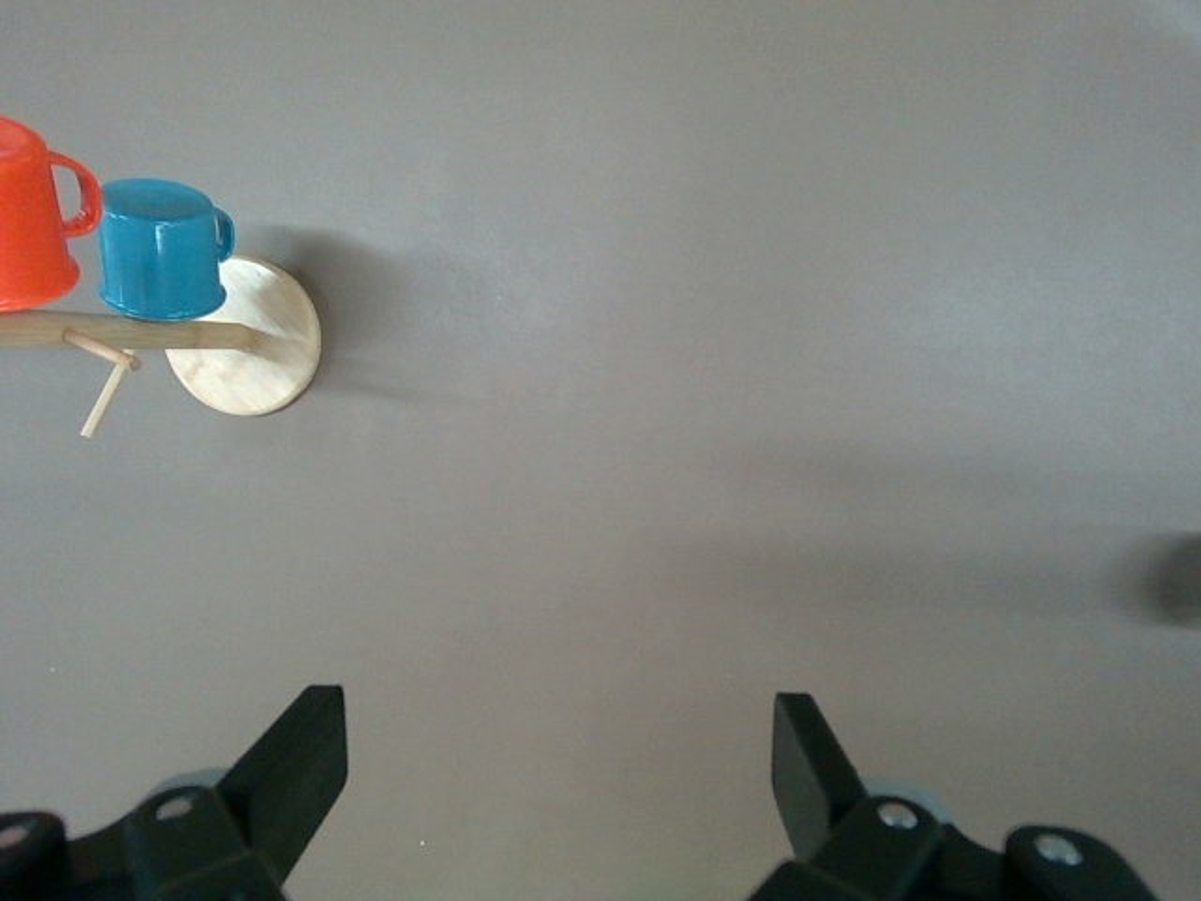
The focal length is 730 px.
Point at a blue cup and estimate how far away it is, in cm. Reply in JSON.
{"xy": [164, 235], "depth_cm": 44.8}
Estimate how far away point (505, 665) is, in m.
0.643
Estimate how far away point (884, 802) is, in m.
0.121
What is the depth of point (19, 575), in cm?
65.0
